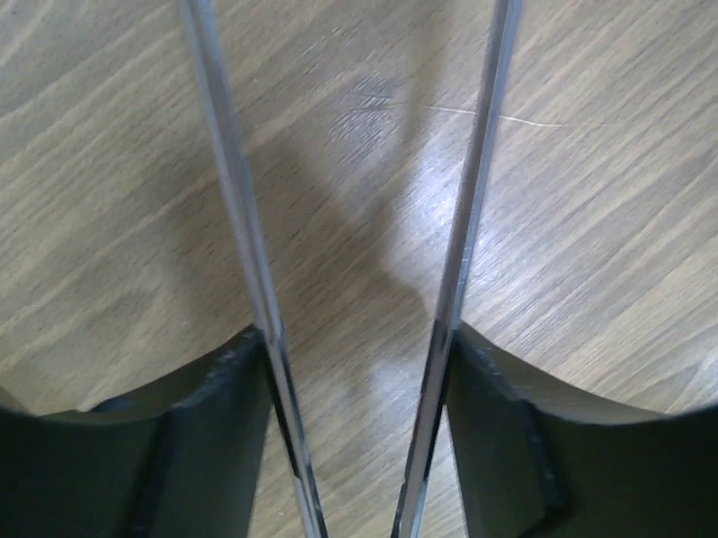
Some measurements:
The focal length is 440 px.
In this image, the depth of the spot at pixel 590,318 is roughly 173 millimeters.
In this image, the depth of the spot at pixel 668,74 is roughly 155 millimeters.
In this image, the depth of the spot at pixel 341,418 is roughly 170 millimeters.
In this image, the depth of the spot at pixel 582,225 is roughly 164 millimeters.
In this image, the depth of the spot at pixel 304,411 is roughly 167 millimeters.
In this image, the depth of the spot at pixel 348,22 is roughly 138 millimeters.
